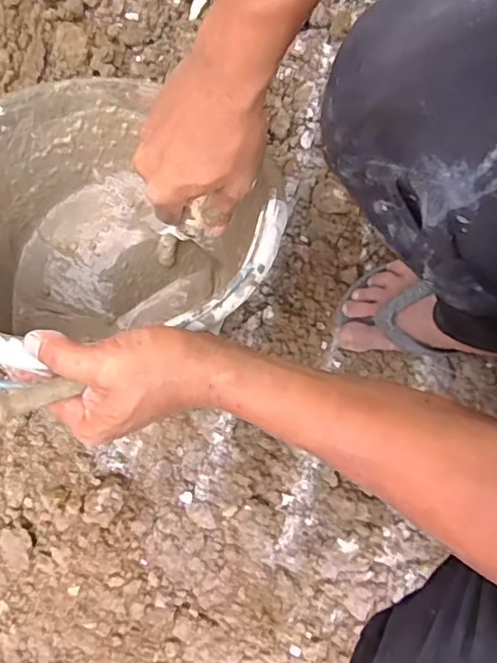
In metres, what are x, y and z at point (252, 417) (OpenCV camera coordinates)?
(0.001, 0.051, 0.356)

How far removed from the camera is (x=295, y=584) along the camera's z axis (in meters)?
0.656

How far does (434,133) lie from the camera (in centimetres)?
23.4

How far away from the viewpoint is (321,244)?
2.184 feet

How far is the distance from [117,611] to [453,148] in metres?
0.613

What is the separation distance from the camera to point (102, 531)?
0.641 meters

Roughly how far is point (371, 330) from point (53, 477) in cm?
39.2

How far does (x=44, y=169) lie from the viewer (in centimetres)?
53.7

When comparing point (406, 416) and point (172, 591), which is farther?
point (172, 591)

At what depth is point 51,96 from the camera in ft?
1.620

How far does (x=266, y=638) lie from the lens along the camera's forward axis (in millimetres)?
668

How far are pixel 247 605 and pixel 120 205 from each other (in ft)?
1.513

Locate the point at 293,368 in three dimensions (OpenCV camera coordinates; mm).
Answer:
(28, 21, 367)

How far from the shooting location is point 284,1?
282mm

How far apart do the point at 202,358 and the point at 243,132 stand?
0.142m

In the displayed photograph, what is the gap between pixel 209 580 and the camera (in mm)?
665

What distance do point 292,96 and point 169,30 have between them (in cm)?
17.0

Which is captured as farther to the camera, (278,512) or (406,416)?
(278,512)

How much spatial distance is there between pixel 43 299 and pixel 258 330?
0.791ft

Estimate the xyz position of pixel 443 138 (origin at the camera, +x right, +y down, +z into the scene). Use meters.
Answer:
(0.080, -0.081, 0.234)
